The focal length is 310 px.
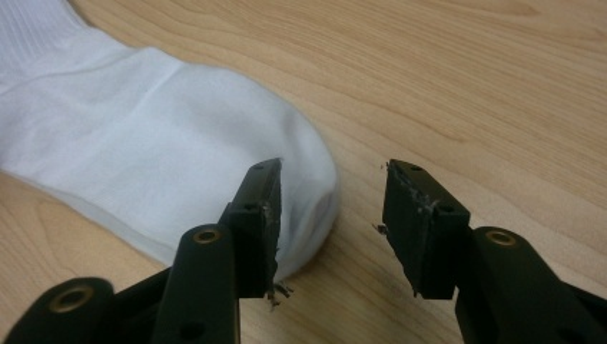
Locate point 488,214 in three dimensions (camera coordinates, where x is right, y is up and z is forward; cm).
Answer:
(7.8, -1.7, 13.0)

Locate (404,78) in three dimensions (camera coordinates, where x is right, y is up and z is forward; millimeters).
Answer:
(52, 48, 157)

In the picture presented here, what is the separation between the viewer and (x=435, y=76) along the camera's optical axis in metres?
0.16

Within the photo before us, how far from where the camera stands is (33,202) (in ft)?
0.46

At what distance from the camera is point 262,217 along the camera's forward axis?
2.85 inches

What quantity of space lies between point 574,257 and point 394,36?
13.0 cm

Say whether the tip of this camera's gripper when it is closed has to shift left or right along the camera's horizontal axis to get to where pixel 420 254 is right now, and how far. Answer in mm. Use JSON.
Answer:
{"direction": "right", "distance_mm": 20}

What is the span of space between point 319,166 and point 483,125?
8.4cm

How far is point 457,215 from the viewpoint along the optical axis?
7.0 cm

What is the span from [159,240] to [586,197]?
17.4 centimetres

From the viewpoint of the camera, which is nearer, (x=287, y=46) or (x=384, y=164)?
(x=384, y=164)

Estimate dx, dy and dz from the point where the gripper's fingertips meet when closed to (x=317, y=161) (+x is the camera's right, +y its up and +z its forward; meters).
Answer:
(-0.003, 0.013, 0.011)

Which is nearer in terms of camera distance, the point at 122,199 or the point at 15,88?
the point at 122,199

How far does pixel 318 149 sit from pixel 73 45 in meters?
0.15

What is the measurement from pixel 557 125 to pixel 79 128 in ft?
0.75

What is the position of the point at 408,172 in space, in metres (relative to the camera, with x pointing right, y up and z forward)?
(0.031, 0.000, 0.091)

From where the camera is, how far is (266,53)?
167 millimetres

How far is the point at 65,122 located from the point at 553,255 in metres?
0.23

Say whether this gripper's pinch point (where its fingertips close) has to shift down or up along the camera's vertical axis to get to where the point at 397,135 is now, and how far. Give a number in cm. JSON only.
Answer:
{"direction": "up", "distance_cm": 2.6}

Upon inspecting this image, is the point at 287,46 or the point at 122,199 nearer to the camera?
the point at 122,199

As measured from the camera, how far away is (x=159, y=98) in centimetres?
14.6

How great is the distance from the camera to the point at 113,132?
0.14 meters

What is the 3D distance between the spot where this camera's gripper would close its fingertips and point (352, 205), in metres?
0.03

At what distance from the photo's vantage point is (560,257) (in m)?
0.12

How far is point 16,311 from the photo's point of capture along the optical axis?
0.409ft
